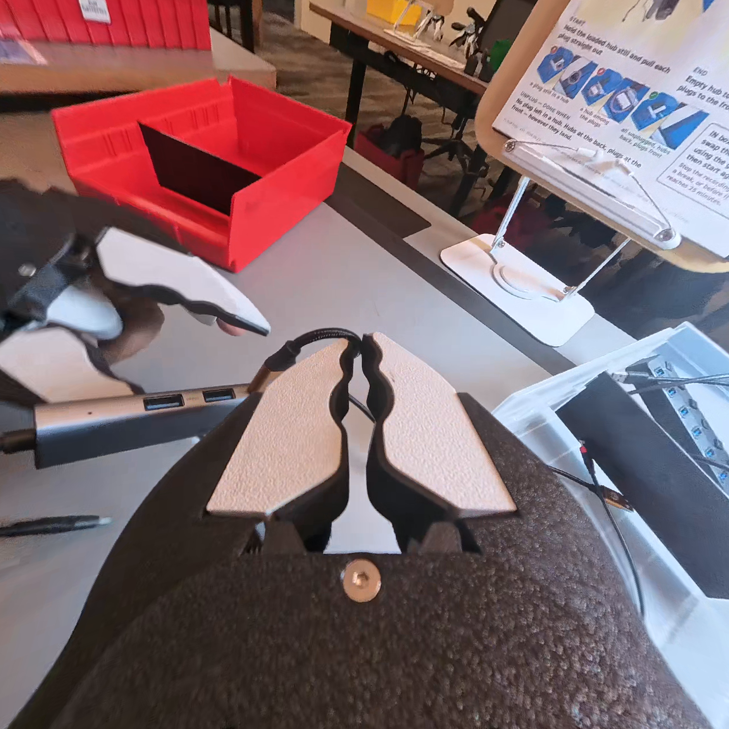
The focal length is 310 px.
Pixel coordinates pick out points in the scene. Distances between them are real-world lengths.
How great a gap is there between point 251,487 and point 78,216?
0.180 m

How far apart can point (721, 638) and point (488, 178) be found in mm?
3119

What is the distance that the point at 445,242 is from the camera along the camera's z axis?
0.526 meters

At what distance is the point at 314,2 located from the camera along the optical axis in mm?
1666

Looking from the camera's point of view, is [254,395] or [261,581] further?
[254,395]

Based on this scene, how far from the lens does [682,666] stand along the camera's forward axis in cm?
23.6

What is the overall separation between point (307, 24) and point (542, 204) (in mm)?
4981

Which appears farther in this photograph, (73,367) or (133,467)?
(133,467)

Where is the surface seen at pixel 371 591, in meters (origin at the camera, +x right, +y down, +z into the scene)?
(0.001, 0.037, 0.051)

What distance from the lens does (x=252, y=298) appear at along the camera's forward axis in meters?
0.361

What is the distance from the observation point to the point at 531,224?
1690mm

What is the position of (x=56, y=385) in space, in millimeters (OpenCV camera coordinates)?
(-138, 10, 139)

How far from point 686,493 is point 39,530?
0.479 m

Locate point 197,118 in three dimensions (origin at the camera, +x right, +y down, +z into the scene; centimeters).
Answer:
(-24.2, -35.7, 44.7)

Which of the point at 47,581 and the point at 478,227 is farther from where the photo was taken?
the point at 478,227

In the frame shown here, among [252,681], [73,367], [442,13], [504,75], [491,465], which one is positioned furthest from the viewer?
[442,13]

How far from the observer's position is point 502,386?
366 mm

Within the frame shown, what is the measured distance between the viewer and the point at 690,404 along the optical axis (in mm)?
331

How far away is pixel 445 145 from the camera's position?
2.407 meters

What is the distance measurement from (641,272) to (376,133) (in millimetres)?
1818

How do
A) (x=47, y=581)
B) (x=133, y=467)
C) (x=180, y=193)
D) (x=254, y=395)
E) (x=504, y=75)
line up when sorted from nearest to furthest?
(x=254, y=395)
(x=47, y=581)
(x=133, y=467)
(x=504, y=75)
(x=180, y=193)

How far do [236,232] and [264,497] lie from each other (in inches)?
12.92

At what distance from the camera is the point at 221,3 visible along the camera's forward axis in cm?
252.7
